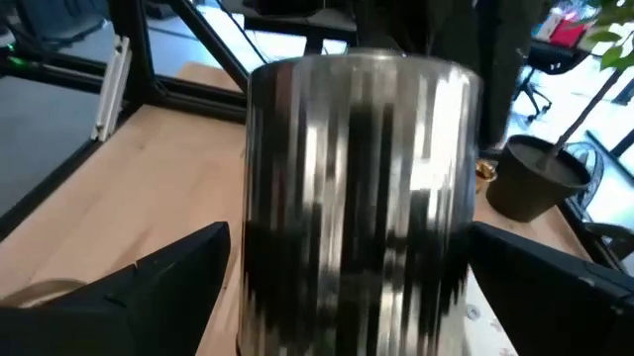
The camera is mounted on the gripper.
**Question:** Answer this for the image: the spot at 400,275 closer to the camera than the spot at 230,100? (Y/N)
**Answer:** Y

**Question:** depth of the spot at 27,66
**Answer:** 20.4 inches

**Question:** Is the spot at 600,211 at a shallower depth than the spot at 305,114? (Y/N)
**Answer:** N

**Question:** Compute the norm of the vector from the spot at 305,114 to the spot at 230,100.
**Answer:** 20.9 inches

**Question:** depth of the spot at 394,162
**Answer:** 2.8 inches

